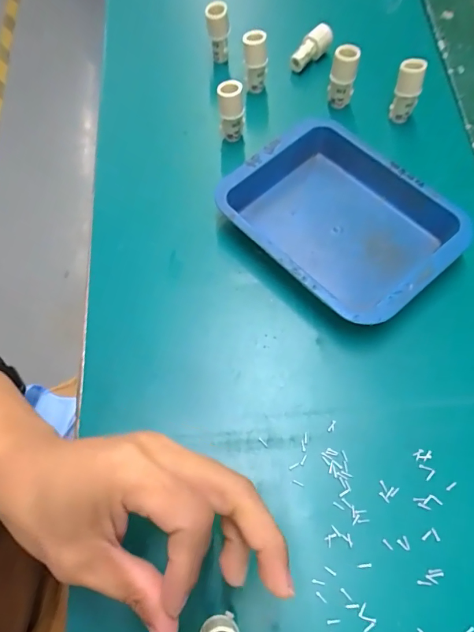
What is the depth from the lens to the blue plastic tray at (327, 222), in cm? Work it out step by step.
Opposite edges: (267, 147), (428, 285)
Physical size across the view ≈ 15.3 cm
Apparent size = √((428 − 267)² + (285 − 147)²) = 212 px
Focal length ≈ 430 px
Depth = focal length × physical size / apparent size = 430 × 15.3 / 212 = 31.0 cm
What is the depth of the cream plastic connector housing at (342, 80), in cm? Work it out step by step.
Opposite edges: (349, 43), (335, 109)
Physical size across the view ≈ 5.5 cm
Apparent size = √((349 − 335)² + (109 − 43)²) = 67 px
Depth = focal length × physical size / apparent size = 430 × 5.5 / 67 = 35.3 cm
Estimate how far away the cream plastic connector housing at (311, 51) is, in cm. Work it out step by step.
Opposite edges: (331, 28), (290, 68)
Physical size across the view ≈ 5.0 cm
Apparent size = √((331 − 290)² + (68 − 28)²) = 57 px
Depth = focal length × physical size / apparent size = 430 × 5.0 / 57 = 37.7 cm
